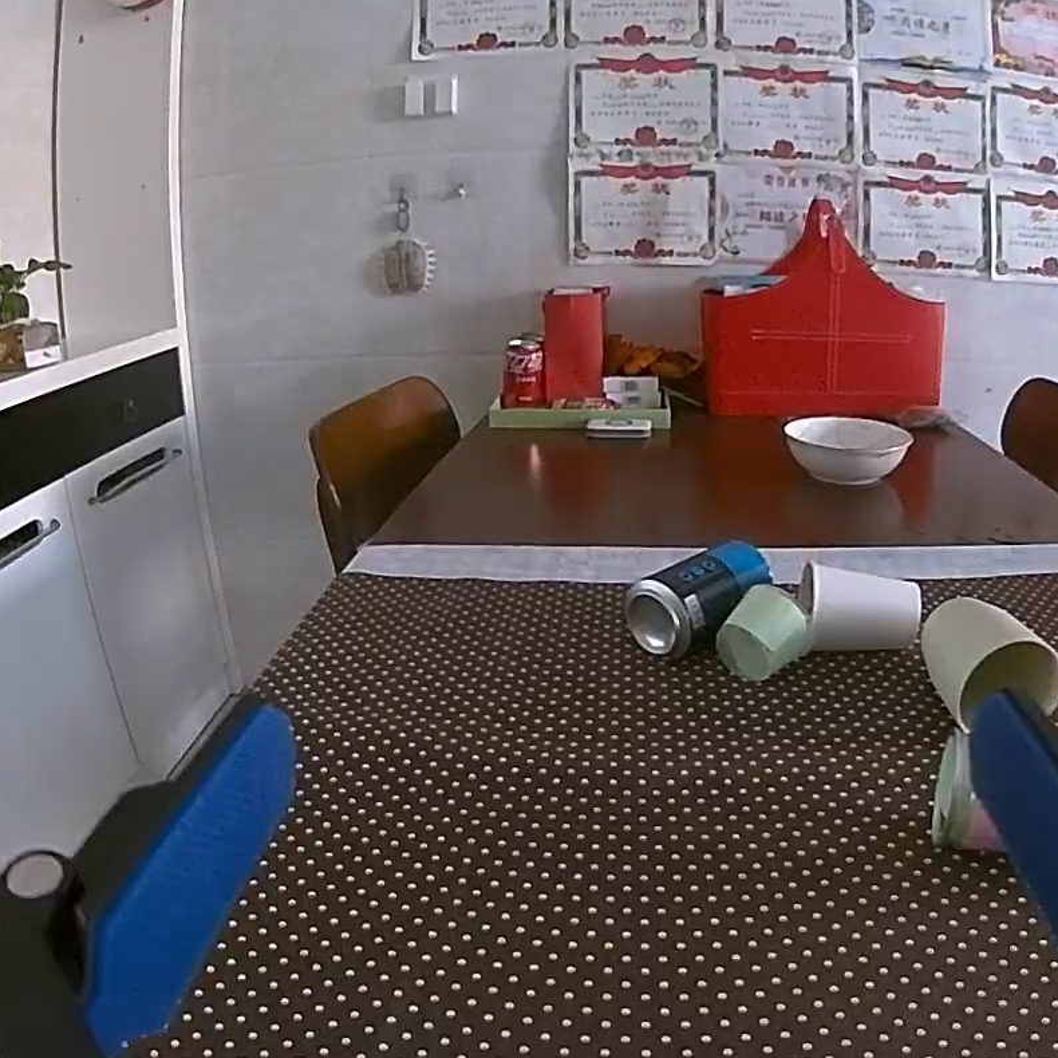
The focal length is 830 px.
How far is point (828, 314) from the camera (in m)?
1.366
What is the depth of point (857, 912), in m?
0.371
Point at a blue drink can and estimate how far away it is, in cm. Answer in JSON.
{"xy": [683, 600], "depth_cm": 61.1}
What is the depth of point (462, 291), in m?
1.579
